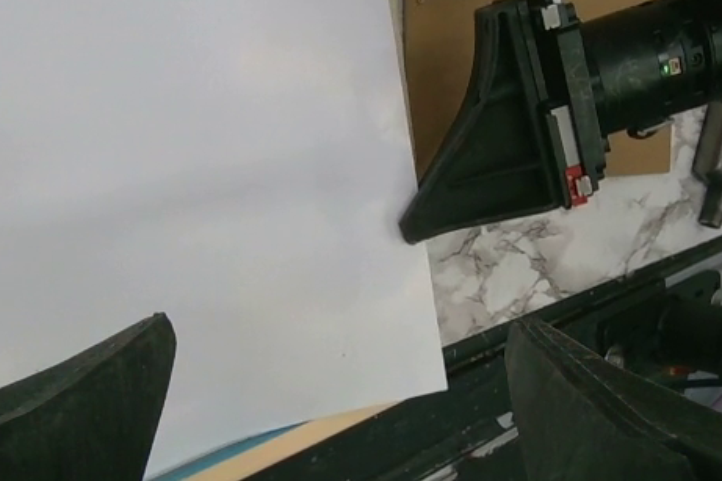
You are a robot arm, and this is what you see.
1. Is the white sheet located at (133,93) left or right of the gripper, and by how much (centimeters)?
Left 10.5 cm.
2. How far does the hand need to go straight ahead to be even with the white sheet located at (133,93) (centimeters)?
16.5 cm.
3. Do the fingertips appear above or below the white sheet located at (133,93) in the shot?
Below.
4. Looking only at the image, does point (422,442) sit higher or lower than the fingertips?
Lower.
